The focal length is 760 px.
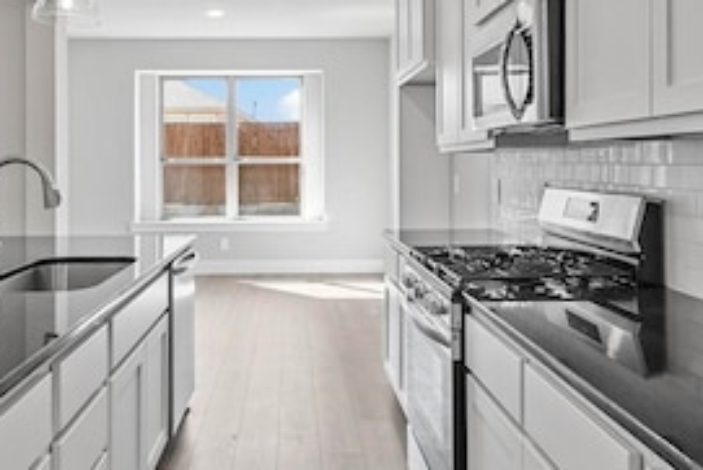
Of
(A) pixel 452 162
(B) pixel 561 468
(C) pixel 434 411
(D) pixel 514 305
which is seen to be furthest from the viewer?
(A) pixel 452 162

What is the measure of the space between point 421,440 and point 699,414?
170cm

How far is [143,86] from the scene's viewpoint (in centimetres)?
795

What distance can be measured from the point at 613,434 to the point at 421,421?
1567 millimetres

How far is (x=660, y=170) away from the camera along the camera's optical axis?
229 centimetres

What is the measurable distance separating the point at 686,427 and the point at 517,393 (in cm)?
65

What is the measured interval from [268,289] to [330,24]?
263 centimetres

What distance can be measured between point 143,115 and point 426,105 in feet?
11.8

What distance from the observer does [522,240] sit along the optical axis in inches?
147

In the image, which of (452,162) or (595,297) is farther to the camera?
(452,162)

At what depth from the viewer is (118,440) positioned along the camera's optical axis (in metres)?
2.30

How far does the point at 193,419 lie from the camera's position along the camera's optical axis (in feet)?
12.3

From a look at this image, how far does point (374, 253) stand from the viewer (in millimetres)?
8301

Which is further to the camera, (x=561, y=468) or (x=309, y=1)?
(x=309, y=1)

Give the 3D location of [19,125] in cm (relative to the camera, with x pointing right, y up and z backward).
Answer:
(-222, 73, -489)

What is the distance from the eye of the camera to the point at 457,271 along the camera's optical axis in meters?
2.44

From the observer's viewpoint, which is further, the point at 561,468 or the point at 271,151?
the point at 271,151

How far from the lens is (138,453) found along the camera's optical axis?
2.61 m

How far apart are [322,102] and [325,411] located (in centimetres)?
478

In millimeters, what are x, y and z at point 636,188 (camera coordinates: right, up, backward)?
(883, 155, -2445)

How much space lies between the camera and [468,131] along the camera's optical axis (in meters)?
3.27

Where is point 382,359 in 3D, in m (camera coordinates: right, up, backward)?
(0.18, -0.75, -4.79)

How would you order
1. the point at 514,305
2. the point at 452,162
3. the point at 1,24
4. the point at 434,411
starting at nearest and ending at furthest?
the point at 514,305
the point at 434,411
the point at 1,24
the point at 452,162
